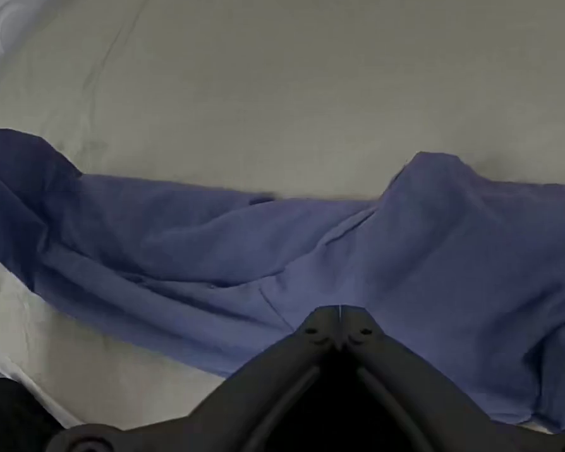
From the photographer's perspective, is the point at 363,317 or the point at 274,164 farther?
the point at 274,164

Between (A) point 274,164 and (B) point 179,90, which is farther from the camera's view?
(B) point 179,90

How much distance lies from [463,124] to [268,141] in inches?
6.31

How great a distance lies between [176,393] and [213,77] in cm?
30.6

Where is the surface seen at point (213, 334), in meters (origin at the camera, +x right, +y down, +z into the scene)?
(-0.046, 0.071, 0.229)

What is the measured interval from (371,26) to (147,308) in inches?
12.74

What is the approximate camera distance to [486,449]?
47 mm

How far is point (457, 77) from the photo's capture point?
0.831 feet

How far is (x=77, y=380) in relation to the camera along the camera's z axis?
0.282 metres

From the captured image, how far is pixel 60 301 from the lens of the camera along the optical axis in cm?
28.6

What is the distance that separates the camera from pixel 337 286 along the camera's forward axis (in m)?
0.192

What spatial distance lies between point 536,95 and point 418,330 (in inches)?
8.18

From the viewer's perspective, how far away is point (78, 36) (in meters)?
0.615

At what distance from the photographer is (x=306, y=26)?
0.349 m

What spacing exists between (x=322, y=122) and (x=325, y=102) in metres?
0.022

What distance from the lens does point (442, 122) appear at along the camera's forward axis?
24.5cm

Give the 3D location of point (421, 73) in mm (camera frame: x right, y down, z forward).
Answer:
(117, -128, 269)

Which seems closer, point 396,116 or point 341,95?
point 396,116

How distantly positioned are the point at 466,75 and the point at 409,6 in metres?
0.123

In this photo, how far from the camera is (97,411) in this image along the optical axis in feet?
0.862

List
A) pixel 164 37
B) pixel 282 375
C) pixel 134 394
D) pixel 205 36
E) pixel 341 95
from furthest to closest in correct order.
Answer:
pixel 164 37 > pixel 205 36 > pixel 341 95 > pixel 134 394 > pixel 282 375

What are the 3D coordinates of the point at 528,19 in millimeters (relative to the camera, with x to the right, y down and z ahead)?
(233, -190, 245)

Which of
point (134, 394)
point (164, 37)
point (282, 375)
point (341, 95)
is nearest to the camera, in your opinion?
point (282, 375)
